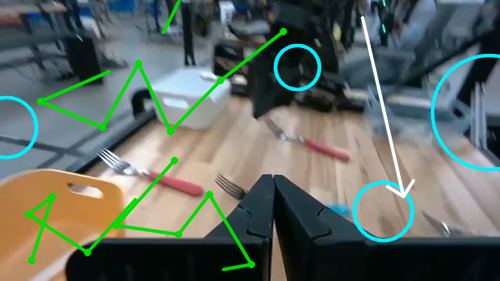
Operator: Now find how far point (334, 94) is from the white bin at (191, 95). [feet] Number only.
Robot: 1.3
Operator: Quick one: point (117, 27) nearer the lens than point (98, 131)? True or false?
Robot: false
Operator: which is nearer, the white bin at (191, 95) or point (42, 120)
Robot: white bin at (191, 95)
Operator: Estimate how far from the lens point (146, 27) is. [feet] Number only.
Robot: 16.3
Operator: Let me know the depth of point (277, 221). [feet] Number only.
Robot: 0.3
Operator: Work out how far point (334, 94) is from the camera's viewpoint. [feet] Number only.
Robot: 2.3
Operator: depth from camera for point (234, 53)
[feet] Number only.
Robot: 1.2
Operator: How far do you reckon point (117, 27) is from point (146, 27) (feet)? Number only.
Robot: 1.8
